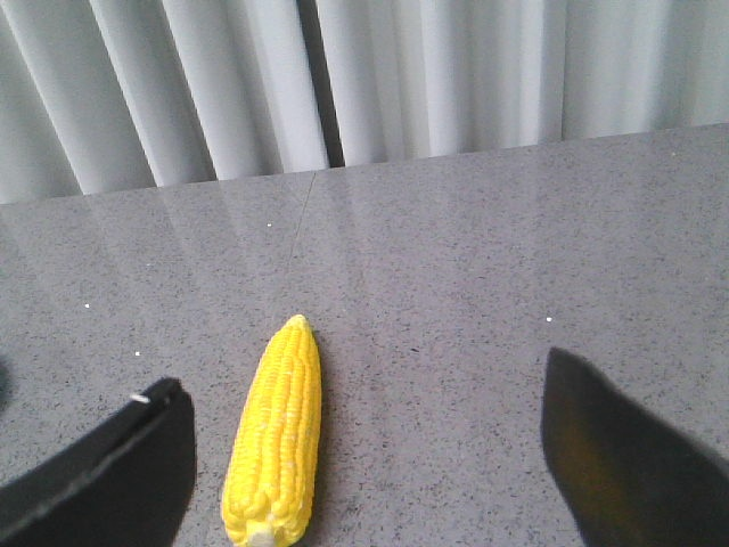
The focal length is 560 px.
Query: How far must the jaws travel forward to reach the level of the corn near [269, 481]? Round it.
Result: 0.13 metres forward.
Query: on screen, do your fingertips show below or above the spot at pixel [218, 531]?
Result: Above.
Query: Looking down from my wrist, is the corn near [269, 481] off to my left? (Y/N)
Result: Y
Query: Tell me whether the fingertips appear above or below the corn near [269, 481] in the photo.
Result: Above.
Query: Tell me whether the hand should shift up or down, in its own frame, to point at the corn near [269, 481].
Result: Down.
